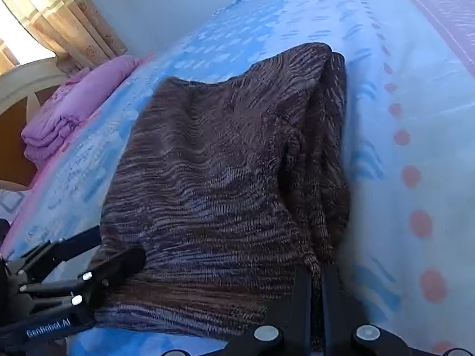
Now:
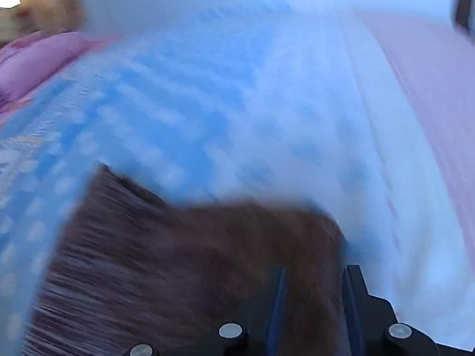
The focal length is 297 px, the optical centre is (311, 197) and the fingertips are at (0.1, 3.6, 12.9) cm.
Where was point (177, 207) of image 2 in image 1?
[229, 84]
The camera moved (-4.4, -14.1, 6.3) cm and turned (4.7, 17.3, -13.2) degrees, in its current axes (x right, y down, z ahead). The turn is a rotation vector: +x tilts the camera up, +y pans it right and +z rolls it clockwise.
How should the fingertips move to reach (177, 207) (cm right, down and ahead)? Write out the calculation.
In image 1: (229, 84)
Lens distortion: too large to triangulate
Estimated depth: about 22.4 cm
Right of the camera: about -10.9 cm
Down from the camera: about 0.8 cm
From the fingertips = (right, down, depth) - fingertips = (-10.9, 0.8, 22.4) - (0.1, 3.6, 12.9) = (-11.0, -2.8, 9.5) cm
Would the fingertips close on that exact spot? no
